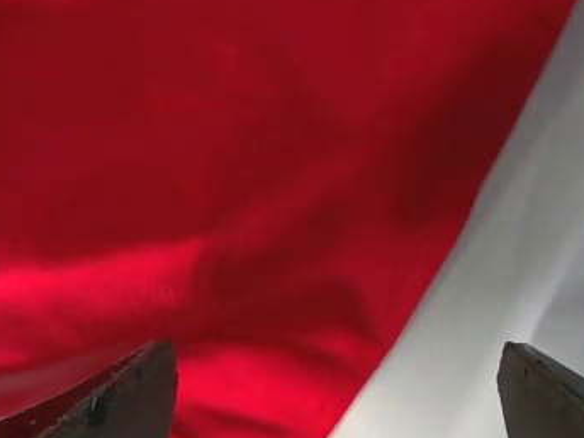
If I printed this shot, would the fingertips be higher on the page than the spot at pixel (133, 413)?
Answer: Yes.
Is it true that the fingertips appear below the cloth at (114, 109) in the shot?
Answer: Yes.
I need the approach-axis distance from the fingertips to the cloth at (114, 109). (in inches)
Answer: Close to 3.1 in.
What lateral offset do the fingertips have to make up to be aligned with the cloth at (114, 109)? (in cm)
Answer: 6.5 cm left to line up with the cloth at (114, 109).
